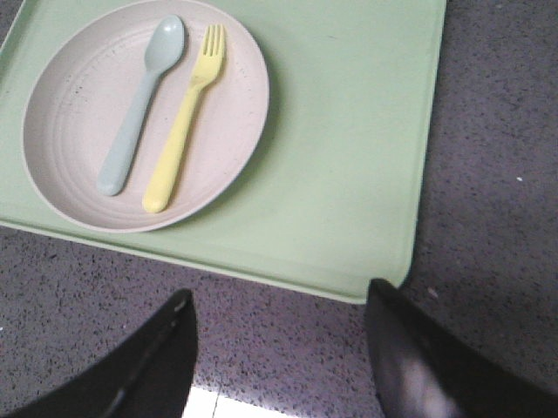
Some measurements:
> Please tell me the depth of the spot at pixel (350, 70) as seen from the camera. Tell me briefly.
Somewhere near 34 centimeters.
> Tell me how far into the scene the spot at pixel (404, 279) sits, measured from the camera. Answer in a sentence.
It's roughly 28 centimeters from the lens.
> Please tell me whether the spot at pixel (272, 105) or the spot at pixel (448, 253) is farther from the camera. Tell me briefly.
Probably the spot at pixel (272, 105).
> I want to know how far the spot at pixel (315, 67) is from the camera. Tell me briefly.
Roughly 34 centimeters from the viewpoint.
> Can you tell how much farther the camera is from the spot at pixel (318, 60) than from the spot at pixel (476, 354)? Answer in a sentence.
Depth difference is 27 centimeters.
